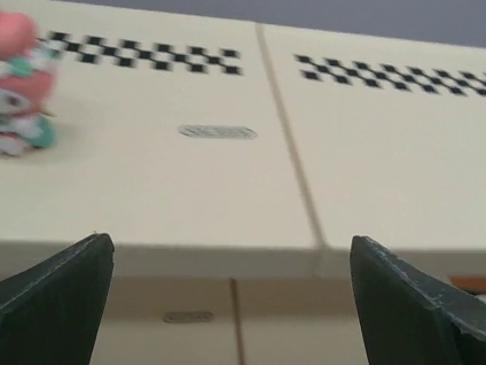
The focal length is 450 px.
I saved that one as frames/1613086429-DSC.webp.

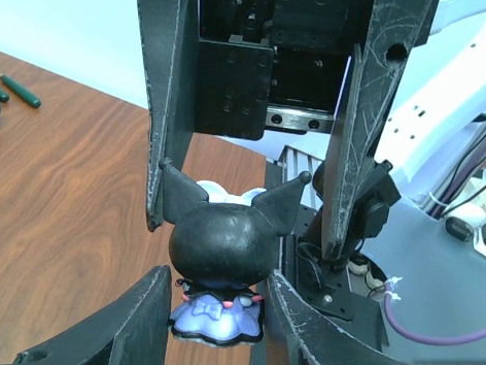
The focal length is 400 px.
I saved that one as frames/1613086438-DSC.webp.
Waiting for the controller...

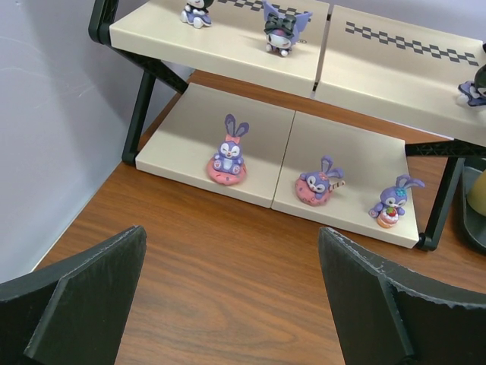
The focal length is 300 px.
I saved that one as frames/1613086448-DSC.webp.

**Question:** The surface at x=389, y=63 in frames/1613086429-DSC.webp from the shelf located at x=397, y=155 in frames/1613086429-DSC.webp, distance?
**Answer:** It's about 12.7 cm.

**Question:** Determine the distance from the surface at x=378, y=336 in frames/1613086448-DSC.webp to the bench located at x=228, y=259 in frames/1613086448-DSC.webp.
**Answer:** They're about 34.2 cm apart.

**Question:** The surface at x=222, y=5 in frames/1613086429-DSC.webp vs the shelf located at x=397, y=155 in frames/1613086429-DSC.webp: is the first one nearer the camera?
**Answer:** No.

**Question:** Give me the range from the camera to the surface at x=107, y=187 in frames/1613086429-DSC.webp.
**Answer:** 21.2 cm or so.

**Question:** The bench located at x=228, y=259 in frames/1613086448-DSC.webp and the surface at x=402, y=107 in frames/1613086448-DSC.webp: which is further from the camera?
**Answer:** The bench located at x=228, y=259 in frames/1613086448-DSC.webp is deeper.

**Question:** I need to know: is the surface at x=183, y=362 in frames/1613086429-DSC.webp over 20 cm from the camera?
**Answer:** Yes.

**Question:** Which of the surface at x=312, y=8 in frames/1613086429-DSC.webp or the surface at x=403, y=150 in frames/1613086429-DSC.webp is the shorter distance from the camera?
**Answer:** The surface at x=403, y=150 in frames/1613086429-DSC.webp, by the look of it.

